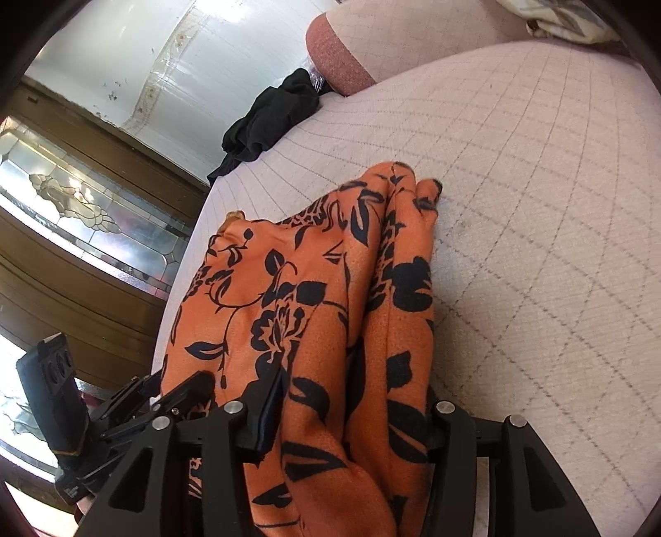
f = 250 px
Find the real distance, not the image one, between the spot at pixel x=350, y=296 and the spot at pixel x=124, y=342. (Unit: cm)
96.3
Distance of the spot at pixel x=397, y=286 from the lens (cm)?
9.8
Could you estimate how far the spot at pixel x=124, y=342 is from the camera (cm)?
66.4
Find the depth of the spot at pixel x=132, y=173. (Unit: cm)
69.8
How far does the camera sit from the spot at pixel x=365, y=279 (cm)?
10.2
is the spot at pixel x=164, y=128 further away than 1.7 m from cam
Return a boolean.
false
